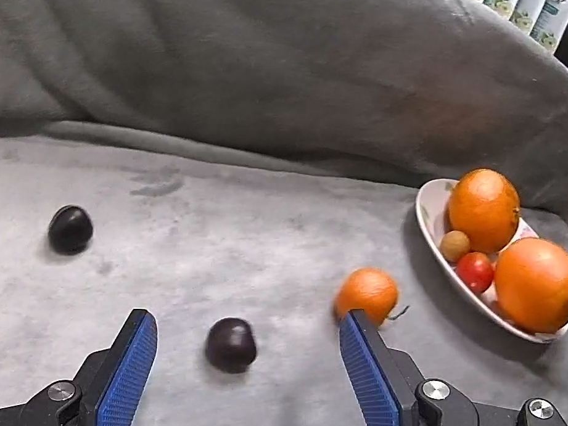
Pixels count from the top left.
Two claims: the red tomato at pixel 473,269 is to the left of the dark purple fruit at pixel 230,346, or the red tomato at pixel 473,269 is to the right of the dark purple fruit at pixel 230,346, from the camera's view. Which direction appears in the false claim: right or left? Left
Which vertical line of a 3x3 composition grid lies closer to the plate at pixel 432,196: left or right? Right
